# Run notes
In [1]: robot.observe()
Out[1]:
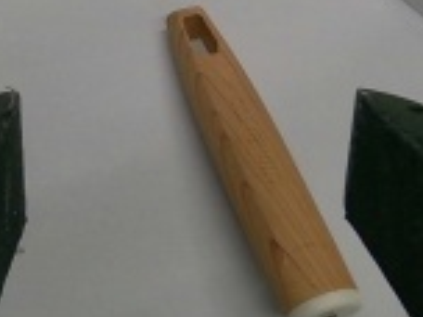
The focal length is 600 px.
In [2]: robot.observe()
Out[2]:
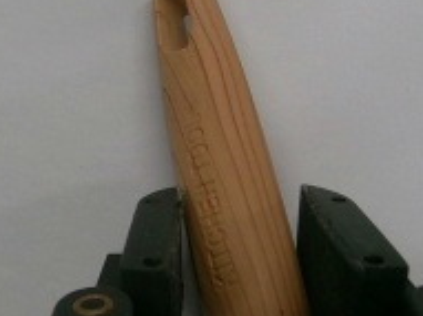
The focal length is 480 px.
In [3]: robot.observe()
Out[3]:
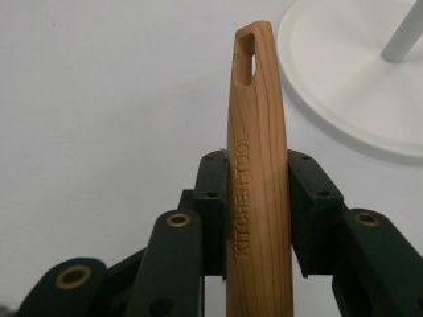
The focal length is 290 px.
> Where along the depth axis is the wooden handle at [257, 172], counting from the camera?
about 8.8 centimeters
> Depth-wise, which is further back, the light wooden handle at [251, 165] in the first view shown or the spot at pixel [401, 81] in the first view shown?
the spot at pixel [401, 81] in the first view shown
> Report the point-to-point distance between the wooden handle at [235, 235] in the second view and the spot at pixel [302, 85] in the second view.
about 5.8 centimeters
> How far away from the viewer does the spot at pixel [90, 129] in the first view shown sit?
about 19.7 centimeters
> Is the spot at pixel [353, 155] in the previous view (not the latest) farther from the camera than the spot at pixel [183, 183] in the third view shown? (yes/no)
no
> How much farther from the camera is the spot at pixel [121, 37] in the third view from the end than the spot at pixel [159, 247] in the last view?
16.0 centimeters
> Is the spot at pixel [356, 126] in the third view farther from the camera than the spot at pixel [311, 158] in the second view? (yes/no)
yes
